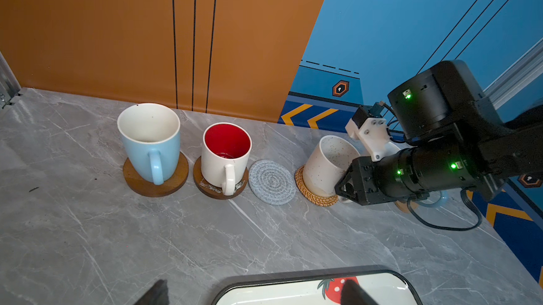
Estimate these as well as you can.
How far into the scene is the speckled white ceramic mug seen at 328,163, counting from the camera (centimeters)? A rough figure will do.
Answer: The camera sees the speckled white ceramic mug seen at 328,163 at a depth of 38 cm.
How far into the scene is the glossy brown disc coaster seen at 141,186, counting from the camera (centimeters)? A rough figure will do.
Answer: The camera sees the glossy brown disc coaster seen at 141,186 at a depth of 36 cm.
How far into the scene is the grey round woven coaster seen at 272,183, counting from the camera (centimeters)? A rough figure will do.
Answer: The camera sees the grey round woven coaster seen at 272,183 at a depth of 44 cm.
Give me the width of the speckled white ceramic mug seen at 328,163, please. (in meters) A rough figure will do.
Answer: A grasp on the speckled white ceramic mug seen at 328,163 requires a jaw opening of about 0.07 m.
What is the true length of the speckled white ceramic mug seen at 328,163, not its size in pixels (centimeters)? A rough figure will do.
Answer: The longest side of the speckled white ceramic mug seen at 328,163 is approximately 12 cm.
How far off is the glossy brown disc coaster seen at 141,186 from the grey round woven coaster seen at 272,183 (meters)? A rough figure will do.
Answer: The distance of the grey round woven coaster seen at 272,183 from the glossy brown disc coaster seen at 141,186 is about 0.24 m.
